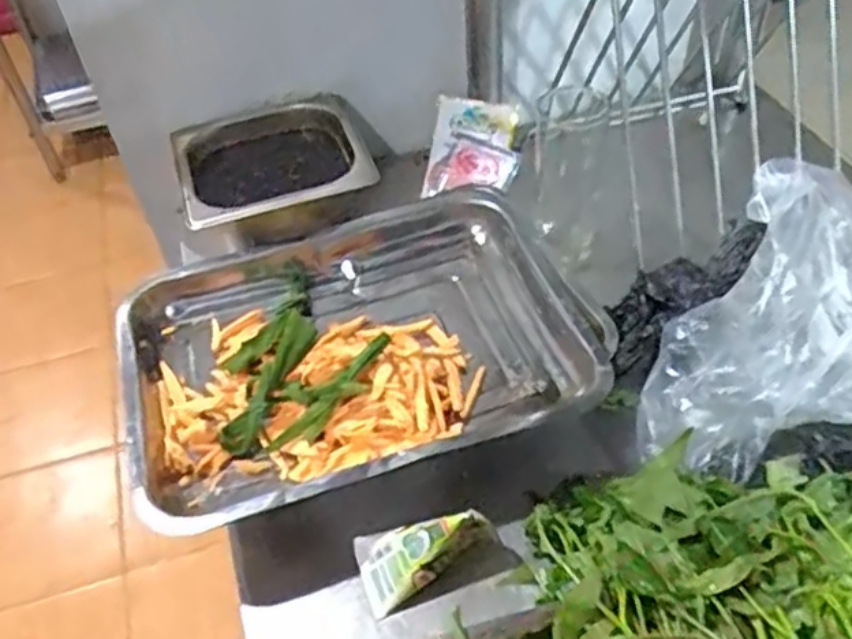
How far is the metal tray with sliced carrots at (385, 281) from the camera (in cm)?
64.6
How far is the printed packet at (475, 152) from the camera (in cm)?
81.3
